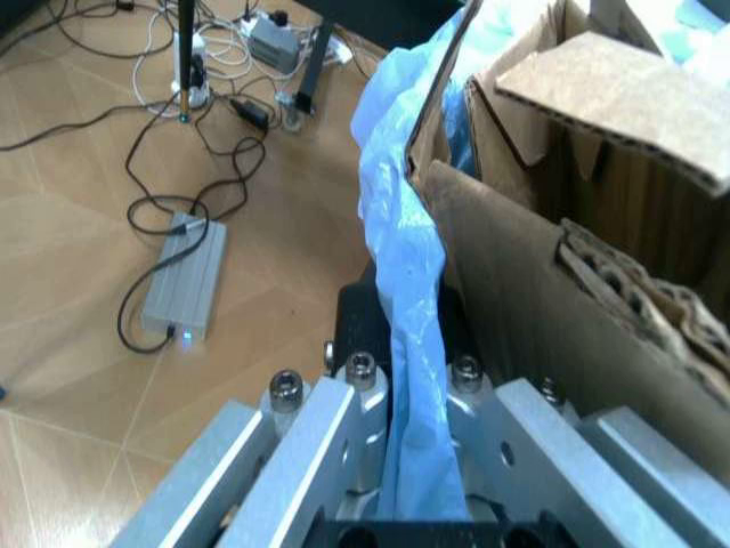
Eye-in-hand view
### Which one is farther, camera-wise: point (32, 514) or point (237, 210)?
point (237, 210)

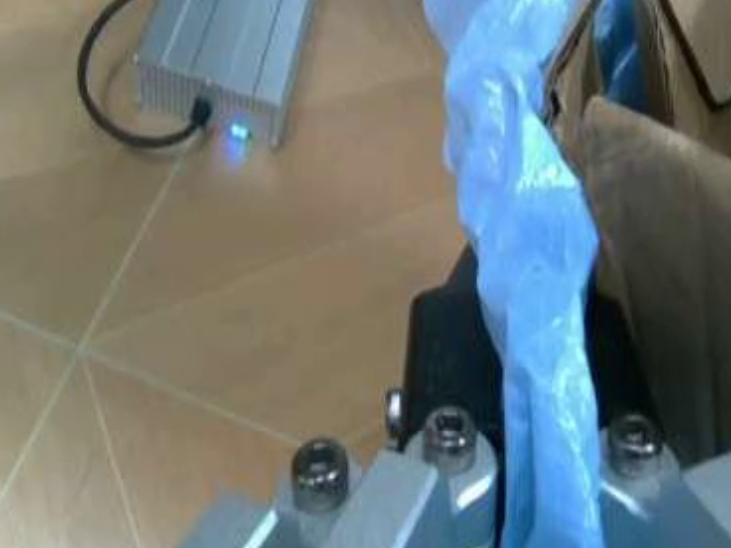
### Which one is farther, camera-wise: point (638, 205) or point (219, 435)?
point (219, 435)

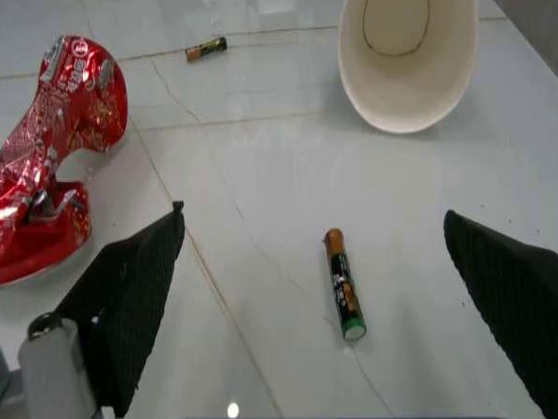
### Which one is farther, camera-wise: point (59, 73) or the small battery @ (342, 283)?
point (59, 73)

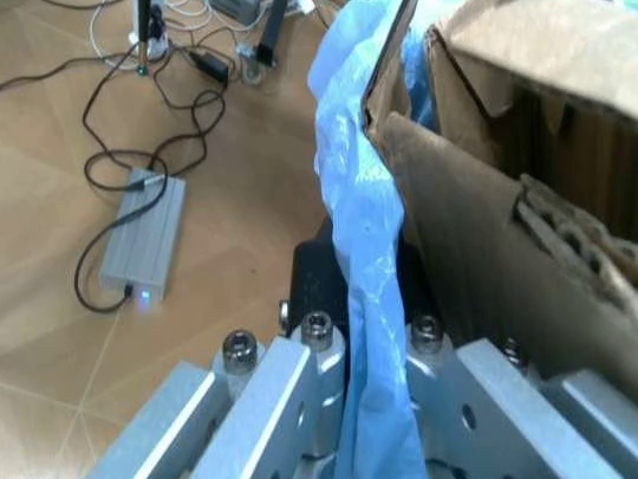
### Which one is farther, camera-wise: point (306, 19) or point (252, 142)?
point (306, 19)

